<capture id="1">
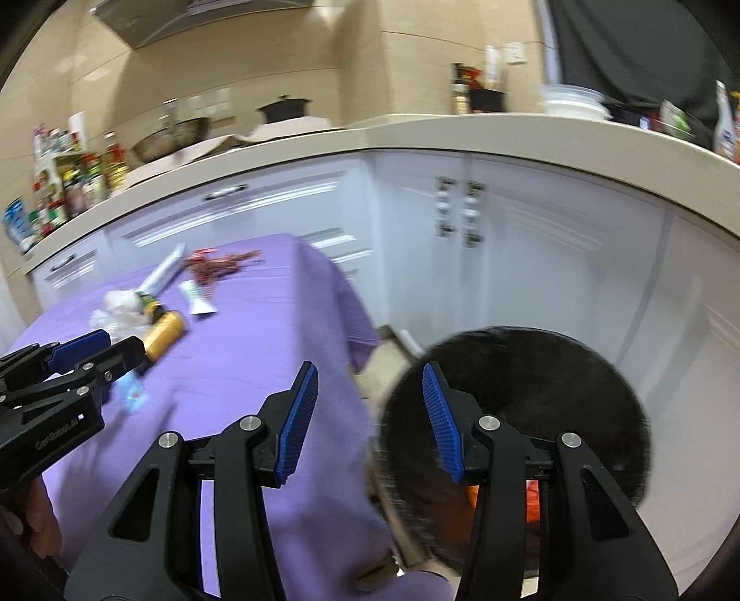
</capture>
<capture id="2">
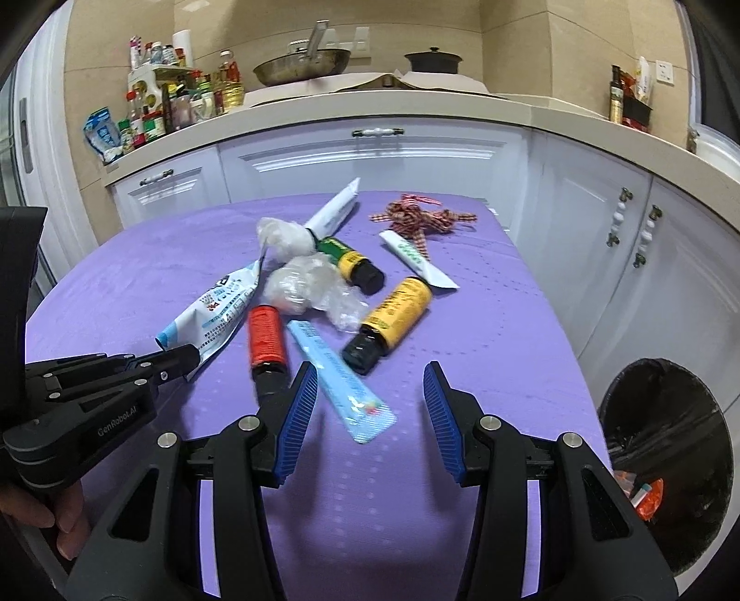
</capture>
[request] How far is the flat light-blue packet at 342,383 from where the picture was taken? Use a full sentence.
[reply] Measured from the camera, the flat light-blue packet at 342,383 is 0.148 m away.
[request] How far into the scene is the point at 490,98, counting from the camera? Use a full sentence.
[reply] Measured from the camera, the point at 490,98 is 0.513 m away.
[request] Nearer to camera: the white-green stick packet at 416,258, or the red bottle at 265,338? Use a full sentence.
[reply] Depth-wise, of the white-green stick packet at 416,258 and the red bottle at 265,338, the nearer is the red bottle.
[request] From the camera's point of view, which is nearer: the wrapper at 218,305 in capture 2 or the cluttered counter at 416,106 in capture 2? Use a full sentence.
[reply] Weighing the wrapper at 218,305 in capture 2 against the cluttered counter at 416,106 in capture 2 for camera distance, the nearer is the wrapper.
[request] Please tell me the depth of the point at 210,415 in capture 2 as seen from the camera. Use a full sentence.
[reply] The distance from the camera to the point at 210,415 in capture 2 comes out to 0.141 m.
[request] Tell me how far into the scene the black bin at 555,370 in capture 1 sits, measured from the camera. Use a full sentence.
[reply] The black bin at 555,370 in capture 1 sits 0.283 m from the camera.
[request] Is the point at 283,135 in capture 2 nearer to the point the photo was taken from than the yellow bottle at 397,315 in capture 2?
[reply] No.
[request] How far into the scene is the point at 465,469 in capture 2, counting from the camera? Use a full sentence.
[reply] Along the camera's viewing axis, the point at 465,469 in capture 2 is 0.063 m out.
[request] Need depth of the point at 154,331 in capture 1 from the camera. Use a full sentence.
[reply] The distance between the lens and the point at 154,331 in capture 1 is 0.202 m.
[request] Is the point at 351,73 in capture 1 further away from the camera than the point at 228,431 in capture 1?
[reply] Yes.
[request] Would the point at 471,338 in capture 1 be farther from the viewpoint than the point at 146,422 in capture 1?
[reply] Yes.
